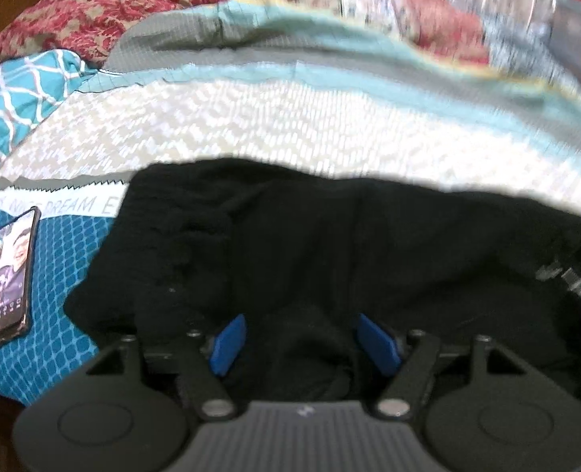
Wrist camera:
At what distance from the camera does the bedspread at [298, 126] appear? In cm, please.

Around 32.5 cm.

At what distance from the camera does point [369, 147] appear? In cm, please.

Around 31.3 cm.

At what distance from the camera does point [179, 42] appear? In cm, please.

Around 52.5 cm.

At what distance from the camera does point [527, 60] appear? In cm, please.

Around 50.7 cm.

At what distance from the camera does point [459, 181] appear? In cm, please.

Around 29.0 cm.

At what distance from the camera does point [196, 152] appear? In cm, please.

Around 27.7 cm.

